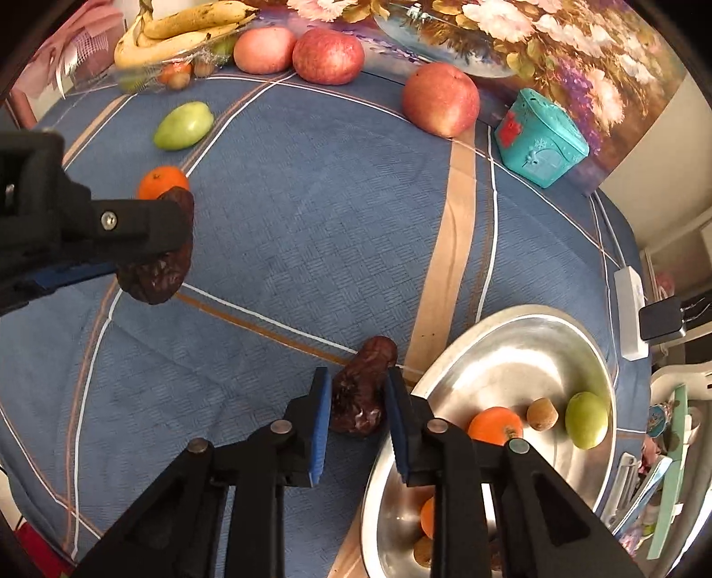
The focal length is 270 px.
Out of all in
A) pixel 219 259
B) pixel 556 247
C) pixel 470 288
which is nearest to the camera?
pixel 219 259

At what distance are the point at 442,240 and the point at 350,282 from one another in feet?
0.24

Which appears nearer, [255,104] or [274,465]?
[274,465]

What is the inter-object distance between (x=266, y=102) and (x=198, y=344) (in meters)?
0.22

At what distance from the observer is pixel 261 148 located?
7.00 inches

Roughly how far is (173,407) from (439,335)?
0.17 m

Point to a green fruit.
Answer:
(584, 420)

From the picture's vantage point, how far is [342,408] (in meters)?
0.12

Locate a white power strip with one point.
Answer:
[629, 320]

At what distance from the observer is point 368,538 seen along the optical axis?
0.10 metres

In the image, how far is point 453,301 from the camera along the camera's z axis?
0.17 metres

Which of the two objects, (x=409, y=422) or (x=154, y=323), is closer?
(x=409, y=422)

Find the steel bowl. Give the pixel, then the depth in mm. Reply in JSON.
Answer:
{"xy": [534, 337], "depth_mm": 162}

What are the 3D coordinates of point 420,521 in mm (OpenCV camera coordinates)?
(38, 123, 117)

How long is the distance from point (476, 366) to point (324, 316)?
100 millimetres

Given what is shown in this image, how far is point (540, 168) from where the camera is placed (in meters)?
0.21

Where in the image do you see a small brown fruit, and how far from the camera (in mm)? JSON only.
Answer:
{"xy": [542, 415], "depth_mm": 146}

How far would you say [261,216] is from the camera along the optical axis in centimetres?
16.4

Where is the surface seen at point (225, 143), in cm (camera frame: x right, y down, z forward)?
(-10.5, -13.1, 17.5)

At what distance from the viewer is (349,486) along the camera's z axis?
0.427 feet

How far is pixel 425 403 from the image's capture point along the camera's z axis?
0.09 metres
